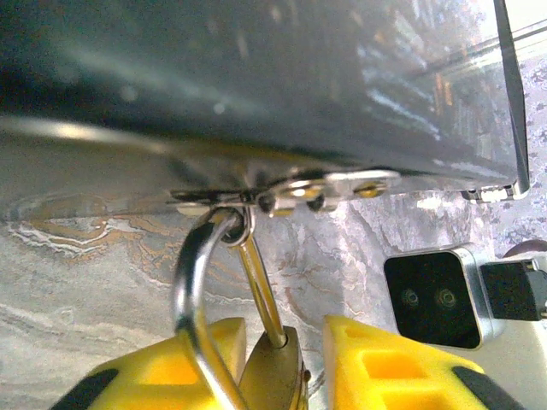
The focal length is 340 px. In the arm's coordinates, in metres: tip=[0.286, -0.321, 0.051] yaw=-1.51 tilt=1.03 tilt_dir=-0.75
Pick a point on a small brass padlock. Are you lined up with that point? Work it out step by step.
Small brass padlock: pixel (275, 371)
Spot straight below the gripper: (202, 319)
Gap right in the image: about 0.007 m
Gap up in the image: about -0.014 m
Image right, in the arm's axes = (cos(yaw), sin(yaw)) = (cos(-1.51), sin(-1.51)) = (0.061, -0.998)
Image up, in the arm's axes = (-sin(yaw), cos(yaw)) = (0.998, 0.061)
Move = gap right * image right + gap up * image up = 0.007 * (0.061, -0.998) + (-0.014) * (0.998, 0.061) = (-0.014, -0.008) m
Target = tip + move = (0.286, -0.321) + (-0.014, -0.008) = (0.272, -0.329) m
Distance to move = sqrt((-0.014)^2 + (-0.008)^2) = 0.016 m
Lined up (within 0.02 m)? 0.016 < 0.02, so yes
